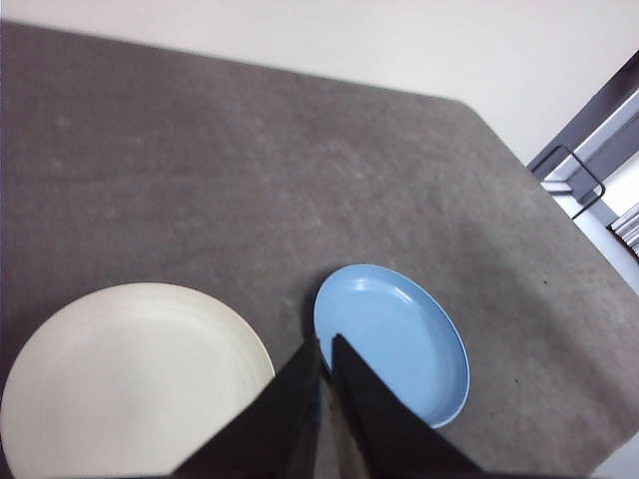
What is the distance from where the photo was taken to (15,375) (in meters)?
0.318

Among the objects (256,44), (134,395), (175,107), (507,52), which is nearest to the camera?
(134,395)

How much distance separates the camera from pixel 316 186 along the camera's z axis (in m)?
0.663

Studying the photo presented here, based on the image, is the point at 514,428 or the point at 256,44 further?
the point at 256,44

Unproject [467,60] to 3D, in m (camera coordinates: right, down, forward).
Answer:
(0.332, -0.424, 1.075)

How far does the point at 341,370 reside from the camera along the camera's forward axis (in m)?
0.099

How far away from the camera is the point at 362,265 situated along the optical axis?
21.80 inches

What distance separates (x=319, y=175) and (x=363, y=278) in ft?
0.663

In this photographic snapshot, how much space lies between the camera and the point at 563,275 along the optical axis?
0.831m

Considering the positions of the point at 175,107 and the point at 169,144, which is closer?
the point at 169,144

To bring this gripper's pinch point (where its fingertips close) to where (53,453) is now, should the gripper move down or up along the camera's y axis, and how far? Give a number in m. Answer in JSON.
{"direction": "down", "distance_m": 0.119}

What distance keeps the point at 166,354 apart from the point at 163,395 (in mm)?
37

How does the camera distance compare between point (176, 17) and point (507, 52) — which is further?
point (507, 52)

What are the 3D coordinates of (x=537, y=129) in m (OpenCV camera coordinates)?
(0.692, -0.364, 1.498)

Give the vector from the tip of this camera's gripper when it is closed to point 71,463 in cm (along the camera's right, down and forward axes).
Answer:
(-18.1, 12.8, 19.7)

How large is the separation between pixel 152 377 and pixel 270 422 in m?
0.345

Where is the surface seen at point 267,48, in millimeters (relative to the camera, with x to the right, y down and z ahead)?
(-106, -339, 804)

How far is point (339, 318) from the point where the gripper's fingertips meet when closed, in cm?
39.1

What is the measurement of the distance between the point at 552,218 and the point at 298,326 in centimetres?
72.1

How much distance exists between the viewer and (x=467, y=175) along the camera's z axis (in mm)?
918

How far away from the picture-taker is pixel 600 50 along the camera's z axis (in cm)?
129.0

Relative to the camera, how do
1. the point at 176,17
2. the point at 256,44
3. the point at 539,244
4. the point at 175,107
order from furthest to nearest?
the point at 539,244, the point at 256,44, the point at 176,17, the point at 175,107

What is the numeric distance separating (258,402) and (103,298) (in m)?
0.346

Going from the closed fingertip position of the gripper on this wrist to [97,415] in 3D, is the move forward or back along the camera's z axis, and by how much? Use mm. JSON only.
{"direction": "forward", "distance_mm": 225}

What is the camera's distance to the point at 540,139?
5.117 ft

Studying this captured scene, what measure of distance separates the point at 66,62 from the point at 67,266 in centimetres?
32.3

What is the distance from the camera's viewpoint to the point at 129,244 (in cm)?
45.7
